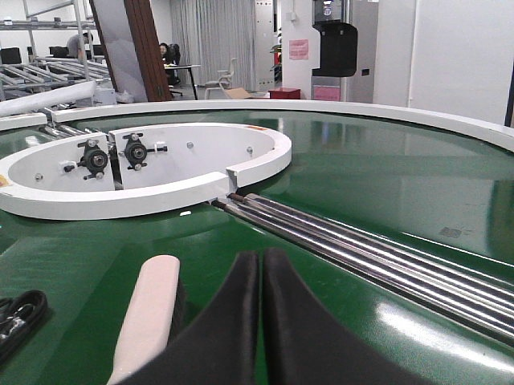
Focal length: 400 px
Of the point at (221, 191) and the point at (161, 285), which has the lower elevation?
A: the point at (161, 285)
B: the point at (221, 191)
B
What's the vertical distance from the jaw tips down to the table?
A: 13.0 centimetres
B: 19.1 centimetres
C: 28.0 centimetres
B
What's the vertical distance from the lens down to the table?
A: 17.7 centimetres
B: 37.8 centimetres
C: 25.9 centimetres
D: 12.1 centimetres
C
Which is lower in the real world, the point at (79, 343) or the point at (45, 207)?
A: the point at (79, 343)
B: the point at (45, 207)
A
